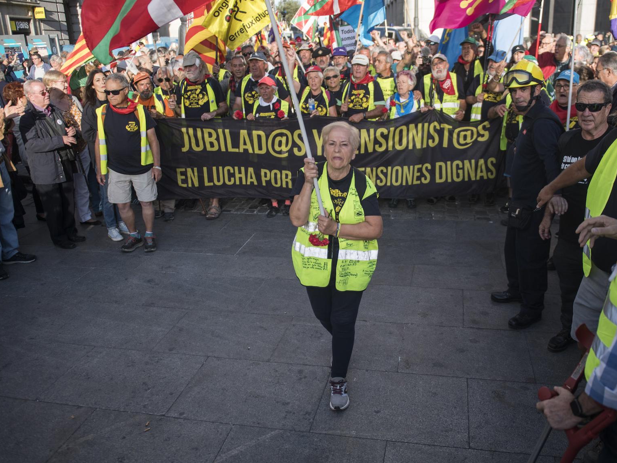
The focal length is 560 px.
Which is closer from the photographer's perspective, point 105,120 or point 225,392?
point 225,392

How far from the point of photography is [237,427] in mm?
3438

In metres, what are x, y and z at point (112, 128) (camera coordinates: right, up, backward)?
(-2.17, 1.14, -6.33)

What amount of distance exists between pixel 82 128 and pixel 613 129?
5855 millimetres

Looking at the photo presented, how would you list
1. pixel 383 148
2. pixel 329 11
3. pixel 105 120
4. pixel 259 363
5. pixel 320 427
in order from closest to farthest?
pixel 320 427 < pixel 259 363 < pixel 105 120 < pixel 383 148 < pixel 329 11

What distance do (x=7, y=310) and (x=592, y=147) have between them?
17.0 feet

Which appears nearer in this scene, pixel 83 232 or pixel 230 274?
pixel 230 274

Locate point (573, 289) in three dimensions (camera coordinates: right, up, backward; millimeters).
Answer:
(1948, -422, -3968)

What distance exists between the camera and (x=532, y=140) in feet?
13.9

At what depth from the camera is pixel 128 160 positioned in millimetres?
6464

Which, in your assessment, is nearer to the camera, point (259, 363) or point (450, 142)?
point (259, 363)

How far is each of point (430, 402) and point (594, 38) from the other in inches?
706

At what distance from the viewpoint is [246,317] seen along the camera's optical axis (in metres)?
4.84

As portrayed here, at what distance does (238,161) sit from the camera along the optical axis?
25.5 feet

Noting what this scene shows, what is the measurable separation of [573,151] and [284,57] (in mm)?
2270

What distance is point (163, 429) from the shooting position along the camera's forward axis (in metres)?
3.47

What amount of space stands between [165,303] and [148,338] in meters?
0.66

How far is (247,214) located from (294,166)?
94 centimetres

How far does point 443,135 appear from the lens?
7359 millimetres

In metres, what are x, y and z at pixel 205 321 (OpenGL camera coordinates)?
(-0.88, -0.77, -4.82)

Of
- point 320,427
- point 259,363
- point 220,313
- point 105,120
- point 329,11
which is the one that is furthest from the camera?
point 329,11

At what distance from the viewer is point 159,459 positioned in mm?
3221

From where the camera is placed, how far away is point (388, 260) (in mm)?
5904
